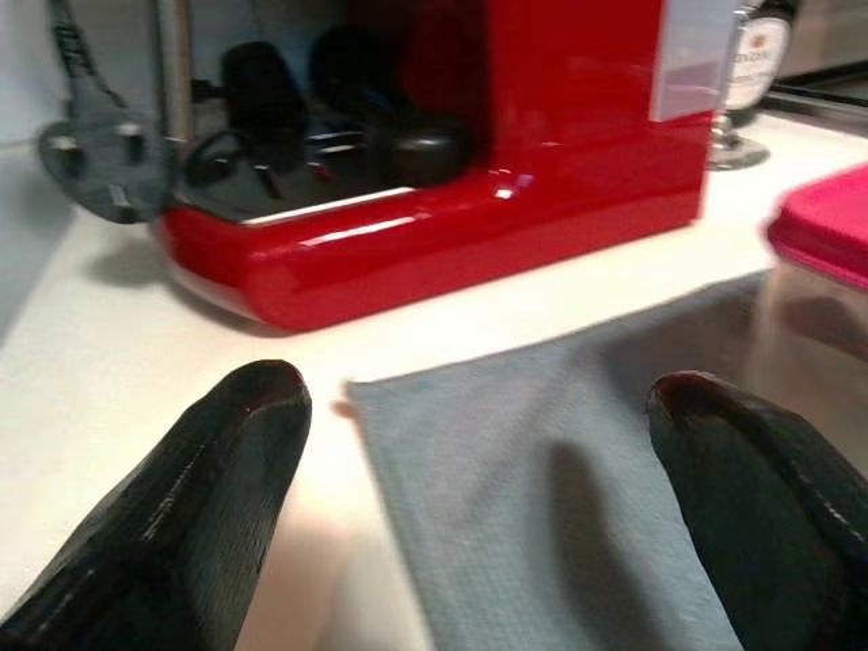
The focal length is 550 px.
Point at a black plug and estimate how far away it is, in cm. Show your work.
Pixel: (102, 155)
Opposite edges: (38, 156), (118, 95)
Span in the image = sqrt((118 - 38)**2 + (156 - 95)**2) = 101 px
Physical span ~ 3.5 cm
Distance from the camera = focal length * physical span / span in the image = 550 * 3.5 / 101 = 19.1 cm
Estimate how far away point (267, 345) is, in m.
0.203
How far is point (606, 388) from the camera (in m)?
0.161
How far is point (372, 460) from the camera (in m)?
0.148
